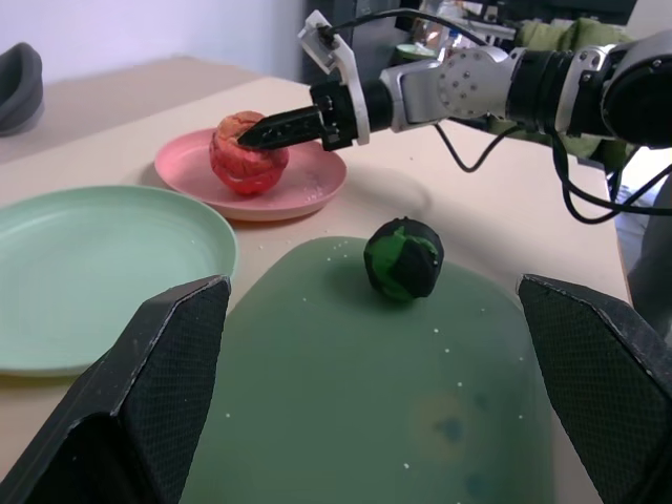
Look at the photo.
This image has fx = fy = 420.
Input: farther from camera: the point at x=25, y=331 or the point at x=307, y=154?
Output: The point at x=307, y=154, by depth.
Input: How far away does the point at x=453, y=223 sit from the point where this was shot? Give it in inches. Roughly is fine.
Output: 16 in, roughly.
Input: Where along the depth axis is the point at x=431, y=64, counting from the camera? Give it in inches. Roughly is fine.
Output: That's 14 in.
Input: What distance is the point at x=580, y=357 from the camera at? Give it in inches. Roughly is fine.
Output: It's about 3 in away.
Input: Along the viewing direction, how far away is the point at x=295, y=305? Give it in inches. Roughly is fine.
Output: Depth: 11 in.
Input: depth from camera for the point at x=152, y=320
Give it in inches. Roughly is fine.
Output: Close to 3 in.
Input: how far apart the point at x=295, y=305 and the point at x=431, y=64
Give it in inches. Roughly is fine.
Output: They're about 10 in apart.
